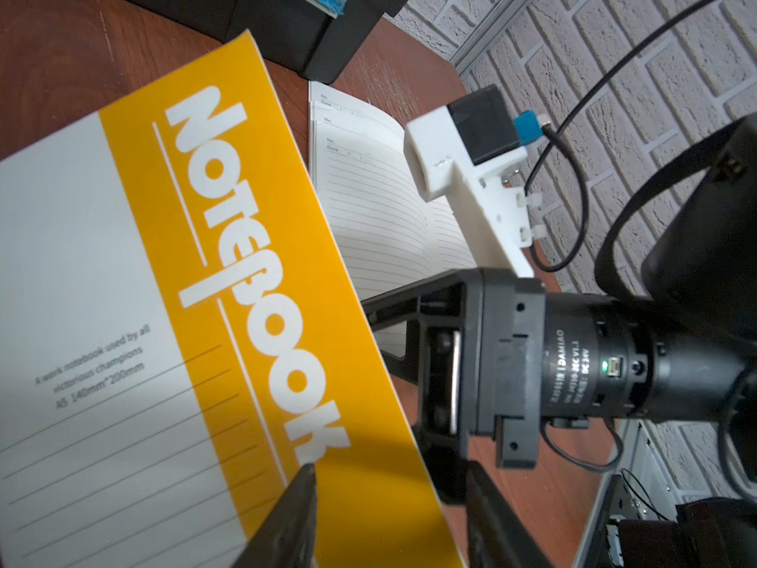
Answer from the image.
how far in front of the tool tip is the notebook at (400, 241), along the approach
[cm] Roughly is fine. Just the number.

23

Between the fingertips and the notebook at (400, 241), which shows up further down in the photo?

the fingertips

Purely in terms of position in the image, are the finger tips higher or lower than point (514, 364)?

lower

